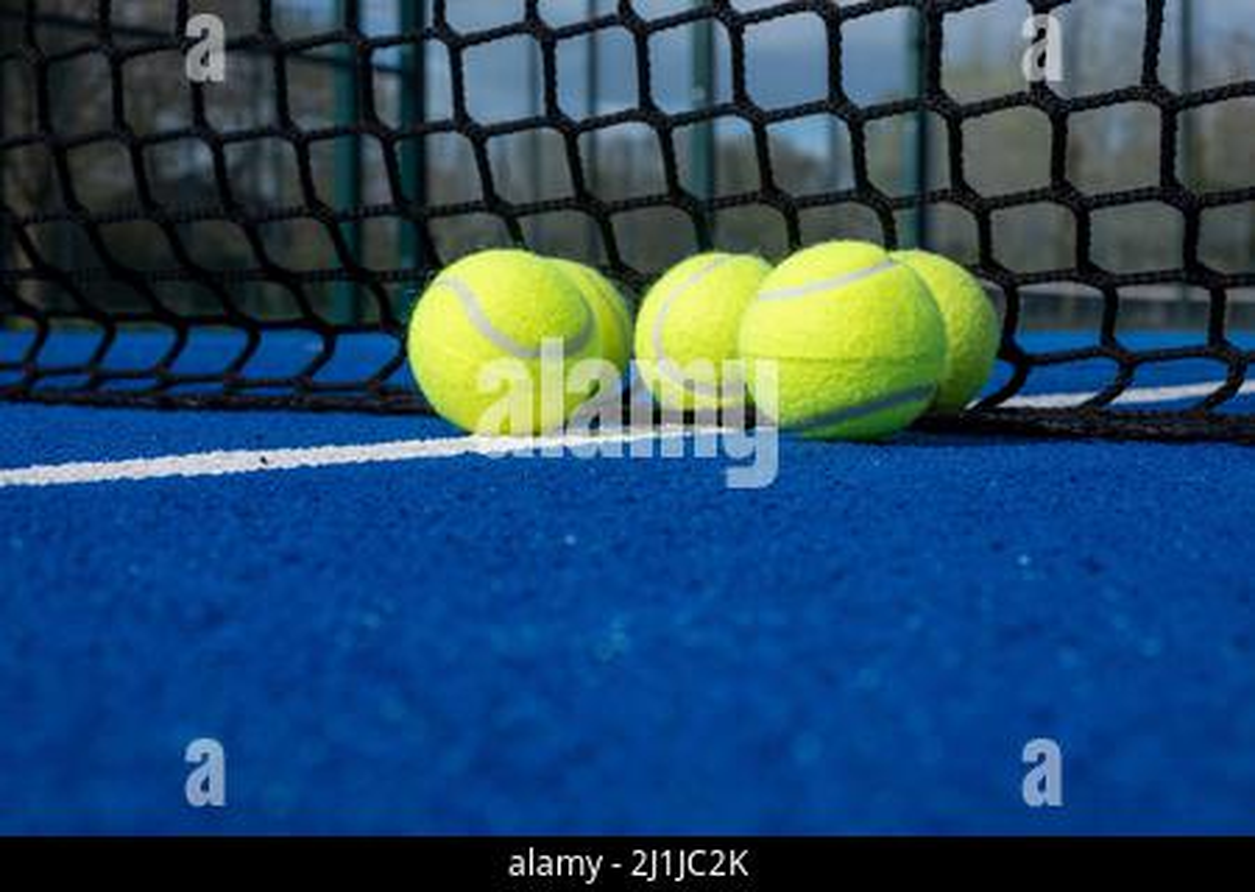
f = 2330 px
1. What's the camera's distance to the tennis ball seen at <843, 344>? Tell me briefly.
In this image, the depth of the tennis ball seen at <843, 344> is roughly 743 millimetres.
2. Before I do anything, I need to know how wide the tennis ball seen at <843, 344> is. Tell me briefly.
The physical width of the tennis ball seen at <843, 344> comes out to 66 millimetres.
